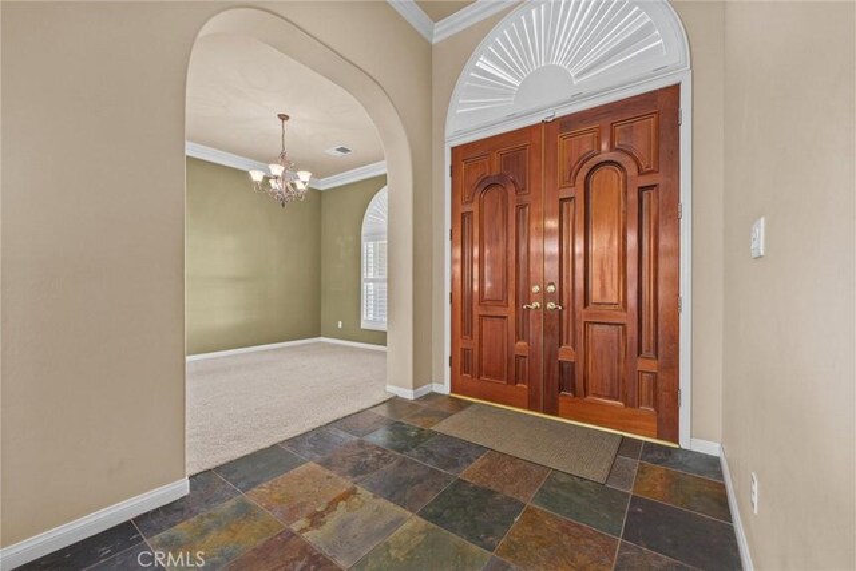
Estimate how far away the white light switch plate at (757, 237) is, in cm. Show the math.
Edge pixels: (757, 218), (757, 258)
Physical span ≈ 13.9 cm
Span in the image = 258 - 218 = 40 px
Focal length ≈ 350 px
Depth = focal length * physical span / span in the image = 350 * 13.9 / 40 = 121.6 cm
